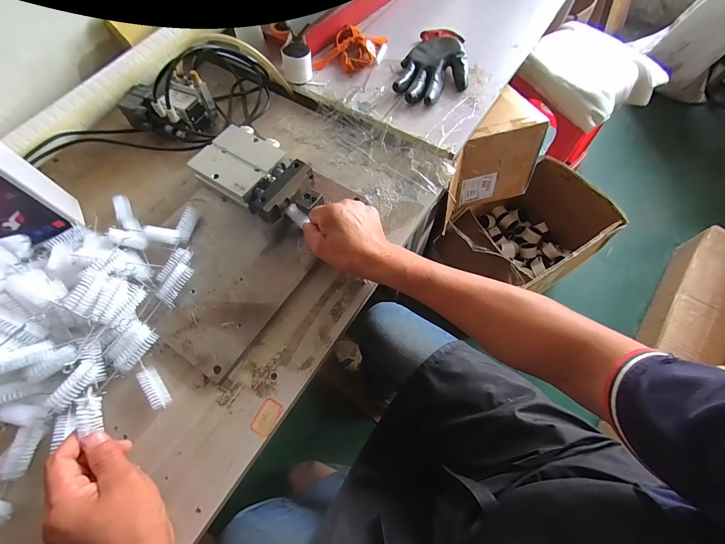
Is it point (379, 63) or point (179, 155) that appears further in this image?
point (379, 63)

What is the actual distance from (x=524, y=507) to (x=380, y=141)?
51.9 centimetres

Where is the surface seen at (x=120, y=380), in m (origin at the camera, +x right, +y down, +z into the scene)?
(-0.285, 0.128, 0.372)

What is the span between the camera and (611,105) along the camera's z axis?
931 millimetres

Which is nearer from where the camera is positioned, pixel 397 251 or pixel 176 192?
pixel 397 251

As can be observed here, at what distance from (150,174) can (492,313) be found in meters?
0.567

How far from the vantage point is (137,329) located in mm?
372

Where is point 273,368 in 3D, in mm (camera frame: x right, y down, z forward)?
(-108, 116, 381)

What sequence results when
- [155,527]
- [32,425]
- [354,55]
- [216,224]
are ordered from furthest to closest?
1. [354,55]
2. [216,224]
3. [32,425]
4. [155,527]

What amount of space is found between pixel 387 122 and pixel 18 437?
2.030ft

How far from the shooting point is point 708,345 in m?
0.947

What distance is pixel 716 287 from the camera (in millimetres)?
1049

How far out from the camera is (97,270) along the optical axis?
37.9 centimetres

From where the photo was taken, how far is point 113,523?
0.265 m

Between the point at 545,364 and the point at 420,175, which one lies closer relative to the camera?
the point at 545,364

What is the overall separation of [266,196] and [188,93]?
9.98 inches

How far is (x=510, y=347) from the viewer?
1.105ft

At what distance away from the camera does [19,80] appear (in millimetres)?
490

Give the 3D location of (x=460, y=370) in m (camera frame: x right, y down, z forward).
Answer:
(0.155, 0.155, 0.495)

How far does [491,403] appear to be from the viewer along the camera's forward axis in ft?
1.533

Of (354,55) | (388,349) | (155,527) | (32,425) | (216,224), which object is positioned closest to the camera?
(155,527)

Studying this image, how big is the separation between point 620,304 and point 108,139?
1631mm

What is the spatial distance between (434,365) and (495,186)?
547 millimetres
